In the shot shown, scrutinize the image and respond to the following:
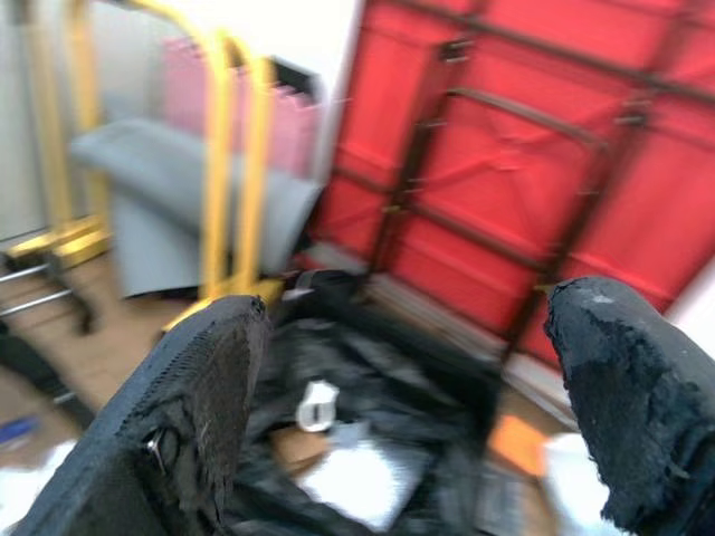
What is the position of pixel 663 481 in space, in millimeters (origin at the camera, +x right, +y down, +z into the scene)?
(44, 31, 65)

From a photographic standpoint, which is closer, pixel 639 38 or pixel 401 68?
pixel 639 38

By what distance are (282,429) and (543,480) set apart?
597 mm

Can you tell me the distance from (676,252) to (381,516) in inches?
28.66

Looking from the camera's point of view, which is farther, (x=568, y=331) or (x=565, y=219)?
(x=565, y=219)

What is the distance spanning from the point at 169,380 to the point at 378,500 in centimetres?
84.0

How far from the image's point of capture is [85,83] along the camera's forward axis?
109.8 cm

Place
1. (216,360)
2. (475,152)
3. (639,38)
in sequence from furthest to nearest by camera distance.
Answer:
(475,152)
(639,38)
(216,360)

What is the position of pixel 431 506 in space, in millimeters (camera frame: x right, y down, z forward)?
(128, 415, 773)

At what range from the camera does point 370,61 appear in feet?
3.424

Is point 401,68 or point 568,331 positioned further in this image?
point 401,68

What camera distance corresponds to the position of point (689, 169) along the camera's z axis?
2.657ft

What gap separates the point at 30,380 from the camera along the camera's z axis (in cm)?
78.8

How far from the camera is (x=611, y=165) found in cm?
83.8

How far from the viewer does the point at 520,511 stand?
3.126ft

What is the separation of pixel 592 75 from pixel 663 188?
0.803 ft

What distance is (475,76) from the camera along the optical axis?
931 millimetres

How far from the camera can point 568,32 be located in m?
0.828

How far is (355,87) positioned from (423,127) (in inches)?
9.00

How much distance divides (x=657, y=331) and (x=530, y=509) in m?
1.110

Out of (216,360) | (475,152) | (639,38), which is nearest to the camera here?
(216,360)

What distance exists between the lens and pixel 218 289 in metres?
1.195

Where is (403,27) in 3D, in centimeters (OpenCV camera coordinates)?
(10.1, -50.4, 97.4)
